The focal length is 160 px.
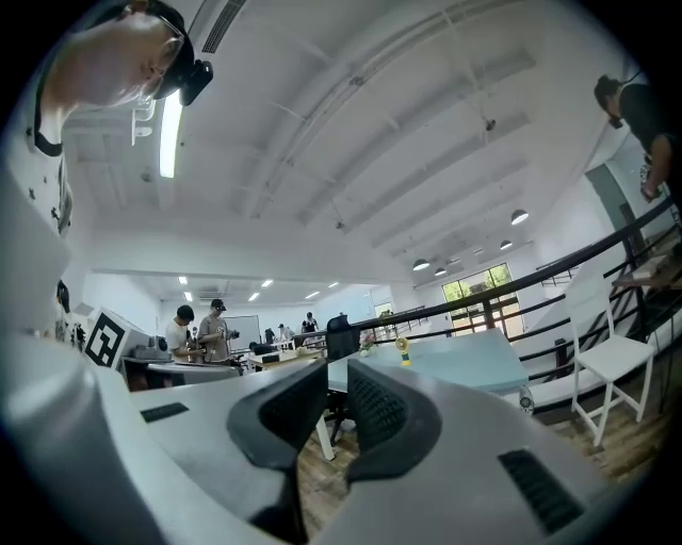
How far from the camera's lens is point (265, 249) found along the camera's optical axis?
9.690 ft

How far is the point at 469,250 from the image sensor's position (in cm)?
500.8

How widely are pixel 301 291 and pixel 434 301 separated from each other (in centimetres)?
507.2

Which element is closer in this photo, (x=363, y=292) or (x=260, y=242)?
(x=260, y=242)

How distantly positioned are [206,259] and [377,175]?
3535 millimetres

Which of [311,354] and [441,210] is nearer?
[311,354]

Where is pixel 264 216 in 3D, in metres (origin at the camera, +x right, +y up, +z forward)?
(-1.586, 1.271, 3.072)

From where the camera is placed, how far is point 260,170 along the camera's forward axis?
2.002m

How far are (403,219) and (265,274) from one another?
4.146 meters

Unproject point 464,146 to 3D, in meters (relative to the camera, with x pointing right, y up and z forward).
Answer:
(2.540, 2.705, 2.281)

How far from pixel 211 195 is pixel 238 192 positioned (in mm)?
508

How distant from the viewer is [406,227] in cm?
467.0

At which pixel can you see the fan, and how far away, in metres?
(404, 348), 0.819 metres

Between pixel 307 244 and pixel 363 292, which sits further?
pixel 363 292

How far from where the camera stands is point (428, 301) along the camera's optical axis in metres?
5.860

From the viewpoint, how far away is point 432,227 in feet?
15.967

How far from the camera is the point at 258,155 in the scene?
1737mm

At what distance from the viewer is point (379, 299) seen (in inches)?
212.31
